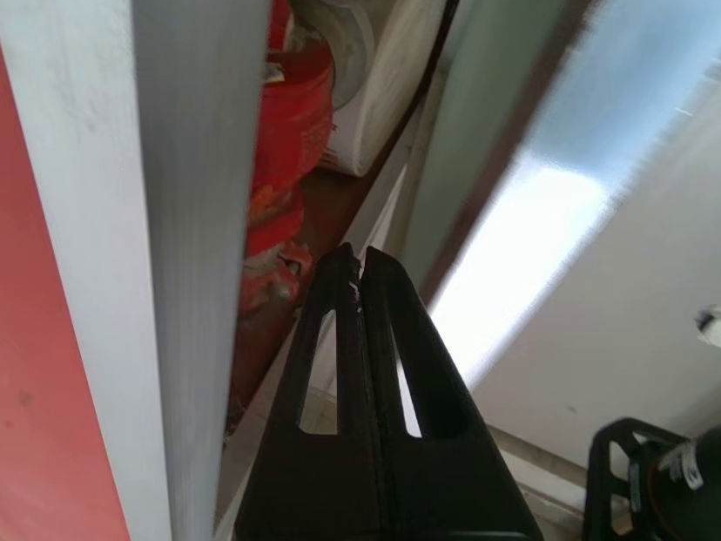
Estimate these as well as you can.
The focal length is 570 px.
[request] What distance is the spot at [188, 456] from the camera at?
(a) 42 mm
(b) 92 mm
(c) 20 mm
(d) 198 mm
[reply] d
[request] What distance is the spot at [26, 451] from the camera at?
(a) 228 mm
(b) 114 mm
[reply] a
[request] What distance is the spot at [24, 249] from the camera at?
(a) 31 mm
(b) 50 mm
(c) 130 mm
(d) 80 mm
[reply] c
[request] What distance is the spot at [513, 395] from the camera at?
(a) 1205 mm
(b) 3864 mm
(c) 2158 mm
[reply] a
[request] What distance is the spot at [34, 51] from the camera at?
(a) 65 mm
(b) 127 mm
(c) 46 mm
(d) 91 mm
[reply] d
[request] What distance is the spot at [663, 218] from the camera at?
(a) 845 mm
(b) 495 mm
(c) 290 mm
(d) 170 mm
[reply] a
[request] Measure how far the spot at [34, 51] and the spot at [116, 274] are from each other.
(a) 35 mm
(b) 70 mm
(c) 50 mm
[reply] c
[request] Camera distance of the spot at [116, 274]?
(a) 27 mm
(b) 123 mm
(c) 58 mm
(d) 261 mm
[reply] b
